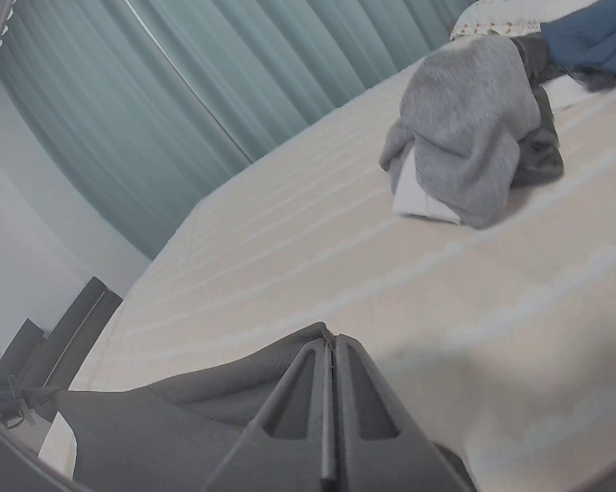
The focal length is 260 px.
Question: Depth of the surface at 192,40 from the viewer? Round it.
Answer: The surface at 192,40 sits about 106 cm away.

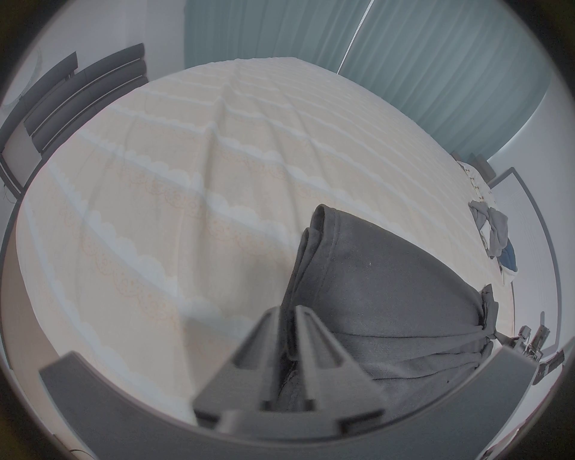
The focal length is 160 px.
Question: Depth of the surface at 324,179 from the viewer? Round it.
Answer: The surface at 324,179 sits about 17 cm away.

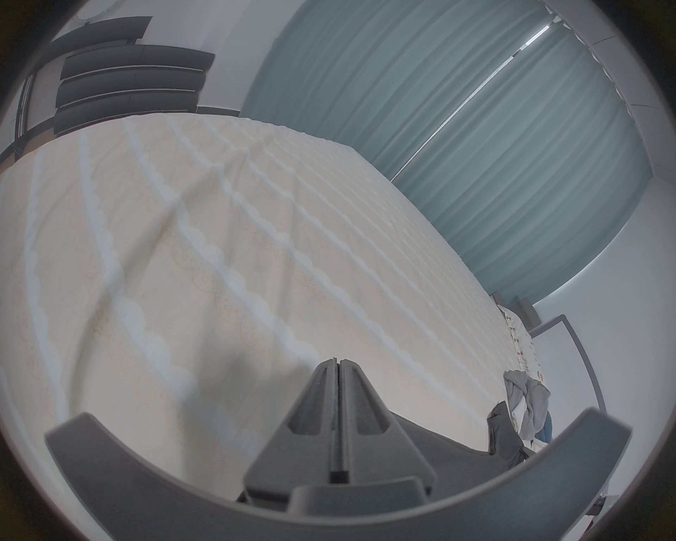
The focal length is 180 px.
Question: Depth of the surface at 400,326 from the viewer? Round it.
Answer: The surface at 400,326 sits about 23 cm away.

